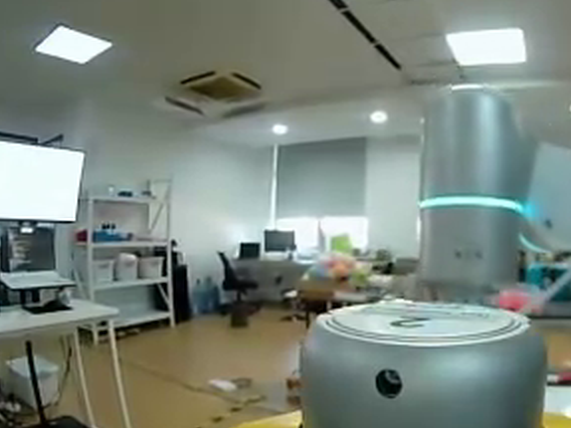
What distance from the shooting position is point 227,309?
5794 mm

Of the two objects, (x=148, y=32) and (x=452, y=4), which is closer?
(x=452, y=4)

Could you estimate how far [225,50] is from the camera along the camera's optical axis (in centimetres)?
346.4

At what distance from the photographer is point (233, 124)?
17.581 feet

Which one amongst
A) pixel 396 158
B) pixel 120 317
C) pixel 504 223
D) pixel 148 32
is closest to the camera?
pixel 504 223

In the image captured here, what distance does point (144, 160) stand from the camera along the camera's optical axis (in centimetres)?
507.3

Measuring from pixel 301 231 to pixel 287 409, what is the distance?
146.83 inches

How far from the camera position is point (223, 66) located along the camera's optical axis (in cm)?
382.1

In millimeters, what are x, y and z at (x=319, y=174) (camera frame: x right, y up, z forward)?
(472, 560, 5986)

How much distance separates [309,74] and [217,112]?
5.233 ft

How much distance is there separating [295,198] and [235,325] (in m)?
2.099

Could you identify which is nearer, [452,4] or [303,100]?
[452,4]

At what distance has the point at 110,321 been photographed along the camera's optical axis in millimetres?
1742

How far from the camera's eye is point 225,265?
5699mm

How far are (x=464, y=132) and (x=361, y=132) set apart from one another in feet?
17.534

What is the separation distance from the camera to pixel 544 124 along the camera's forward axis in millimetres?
4372

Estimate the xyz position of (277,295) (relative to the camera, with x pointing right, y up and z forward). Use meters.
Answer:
(-0.139, -1.152, 6.010)
